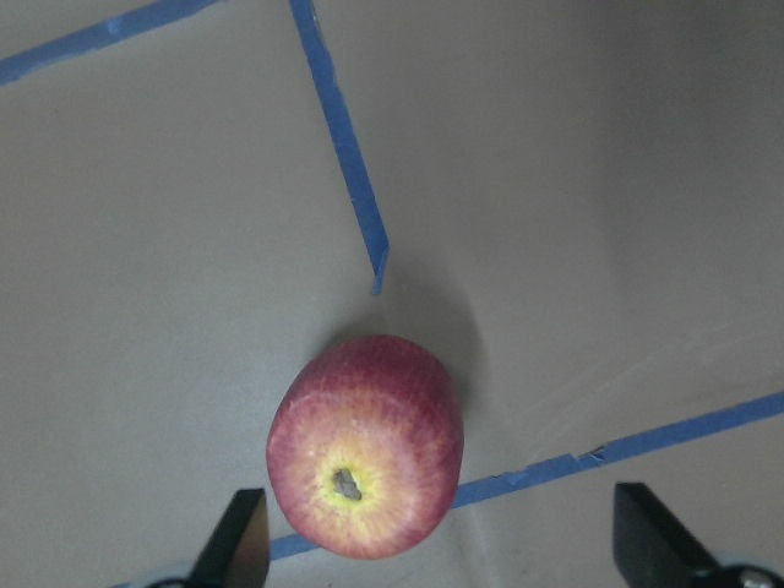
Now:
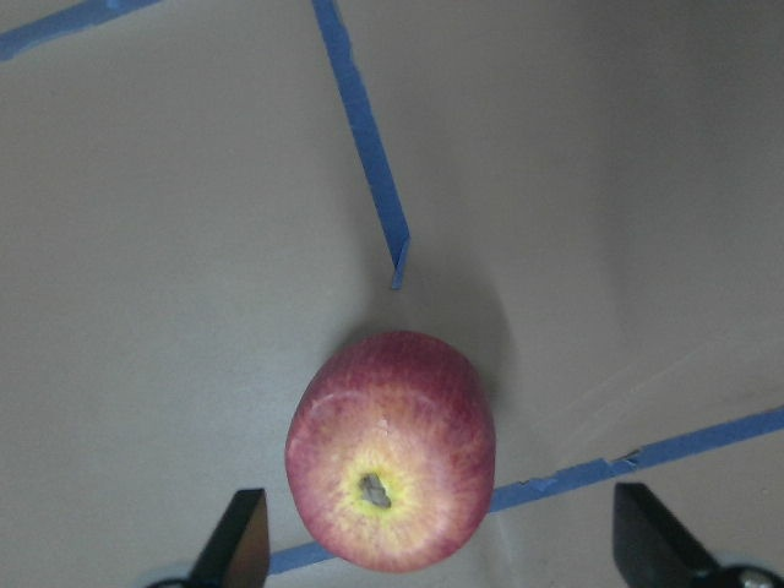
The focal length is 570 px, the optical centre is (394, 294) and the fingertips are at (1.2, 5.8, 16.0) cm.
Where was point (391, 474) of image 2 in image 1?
[361, 470]
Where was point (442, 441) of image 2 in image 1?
[407, 440]
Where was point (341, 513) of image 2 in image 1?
[316, 505]
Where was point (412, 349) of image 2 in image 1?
[384, 354]
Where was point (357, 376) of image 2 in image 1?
[330, 379]
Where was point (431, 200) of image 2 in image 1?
[409, 211]
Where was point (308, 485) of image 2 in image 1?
[285, 479]
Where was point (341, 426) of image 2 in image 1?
[315, 425]
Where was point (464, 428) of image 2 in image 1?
[428, 427]
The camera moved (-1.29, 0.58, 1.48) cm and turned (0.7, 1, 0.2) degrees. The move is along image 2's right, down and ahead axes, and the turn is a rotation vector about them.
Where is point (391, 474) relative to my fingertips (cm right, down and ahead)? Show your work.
Same point in image 1: (361, 470)
Lens distortion: small
With the camera's turn undone = (361, 470) rotated by (-0.7, -1, -0.2) degrees = (351, 478)
Disparity in x = 351 - 391 = -40 px
Pixels from centre = 351 - 394 = -43 px
Depth = (focal length * move right - pixels from centre * move ahead) / disparity = (570 * (-1.29) - (-43) * 1.48) / (-40) = (-735.3 - (-63.64)) / (-40) = -671.66 / (-40) = 16.8 cm
Right of the camera = (x - centre x) * depth / focal length = (391 - 394) * 16.8 / 570 = -0.1 cm
Down from the camera = (y - centre y) * depth / focal length = (474 - 294) * 16.8 / 570 = 5.3 cm
Offset = (right, down, depth) - fingertips = (-0.1, 5.3, 16.8) - (1.2, 5.8, 16.0) = (-1.3, -0.5, 0.8) cm
Between the fingers? maybe
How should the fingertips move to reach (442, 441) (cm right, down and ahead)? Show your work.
Same point in image 1: (407, 440)
Lens distortion: small
With the camera's turn undone = (407, 440) rotated by (-0.7, -1, -0.2) degrees = (398, 447)
Disparity in x = 398 - 442 = -44 px
Pixels from centre = 398 - 394 = 4 px
Depth = (focal length * move right - pixels from centre * move ahead) / disparity = (570 * (-1.29) - 4 * 1.48) / (-44) = (-735.3 - 5.92) / (-44) = -741.22 / (-44) = 16.8 cm
Right of the camera = (x - centre x) * depth / focal length = (442 - 394) * 16.8 / 570 = 1.4 cm
Down from the camera = (y - centre y) * depth / focal length = (441 - 294) * 16.8 / 570 = 4.3 cm
Offset = (right, down, depth) - fingertips = (1.4, 4.3, 16.8) - (1.2, 5.8, 16.0) = (0.2, -1.5, 0.8) cm
Between the fingers? maybe
